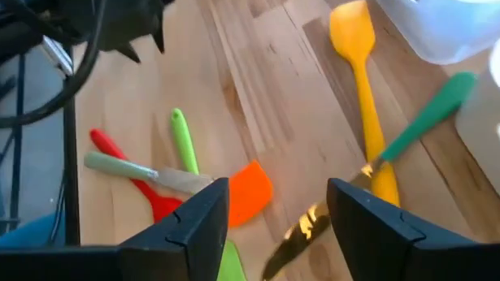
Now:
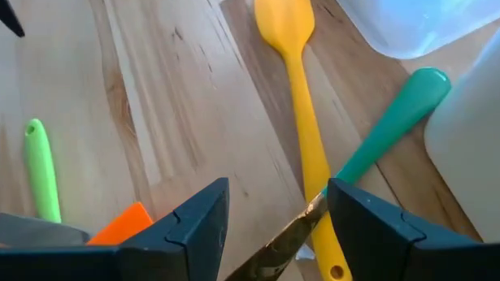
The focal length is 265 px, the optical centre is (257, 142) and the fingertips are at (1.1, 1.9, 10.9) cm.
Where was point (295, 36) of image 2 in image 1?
[360, 50]
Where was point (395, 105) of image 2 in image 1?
[435, 101]
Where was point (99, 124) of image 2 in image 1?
[219, 112]
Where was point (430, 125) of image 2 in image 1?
[459, 115]
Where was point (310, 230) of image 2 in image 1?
[370, 180]
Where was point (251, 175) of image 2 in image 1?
[328, 146]
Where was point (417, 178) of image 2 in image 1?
[450, 150]
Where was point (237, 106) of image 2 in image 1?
[317, 100]
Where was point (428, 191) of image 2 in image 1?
[458, 159]
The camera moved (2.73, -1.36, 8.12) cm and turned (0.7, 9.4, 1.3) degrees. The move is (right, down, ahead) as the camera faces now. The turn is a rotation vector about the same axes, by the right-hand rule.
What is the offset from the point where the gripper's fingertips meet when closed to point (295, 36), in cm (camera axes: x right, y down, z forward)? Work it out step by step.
Match in image 1: (360, 50)
Lens distortion: small
Corrected for the turn = (360, 50) rotated by (-0.7, -9.4, -1.3) degrees = (310, 56)
Parallax in y = 56 - 36 = 20 px
Pixels from centre = 56 - 142 = -86 px
Depth = (focal length · move down - pixels from centre · move ahead) / parallax = (265 · (-1.36) - (-86) · 8.12) / 20 = (-360.4 - (-698.32)) / 20 = 337.92 / 20 = 16.9 cm
Right of the camera = (x - centre x) · depth / focal length = (295 - 257) · 16.9 / 265 = 2.4 cm
Down from the camera = (y - centre y) · depth / focal length = (36 - 142) · 16.9 / 265 = -6.8 cm
Offset = (right, down, depth) - fingertips = (2.4, -6.8, 16.9) - (1.1, 1.9, 10.9) = (1.3, -8.7, 6.0) cm
If I closed now, would that point be between the fingertips? no
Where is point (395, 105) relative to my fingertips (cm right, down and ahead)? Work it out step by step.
Match in image 1: (435, 101)
Lens distortion: small
Corrected for the turn = (435, 101) rotated by (-0.7, -9.4, -1.3) degrees = (377, 105)
Parallax in x = 377 - 395 = -18 px
Pixels from centre = 377 - 257 = 120 px
Depth = (focal length · move right - pixels from centre · move ahead) / parallax = (265 · 2.73 - 120 · 8.12) / (-18) = (723.45 - 974.4) / (-18) = -250.95 / (-18) = 13.9 cm
Right of the camera = (x - centre x) · depth / focal length = (395 - 257) · 13.9 / 265 = 7.2 cm
Down from the camera = (y - centre y) · depth / focal length = (105 - 142) · 13.9 / 265 = -1.9 cm
Offset = (right, down, depth) - fingertips = (7.2, -1.9, 13.9) - (1.1, 1.9, 10.9) = (6.1, -3.8, 3.0) cm
If I closed now, would that point be between the fingertips? no
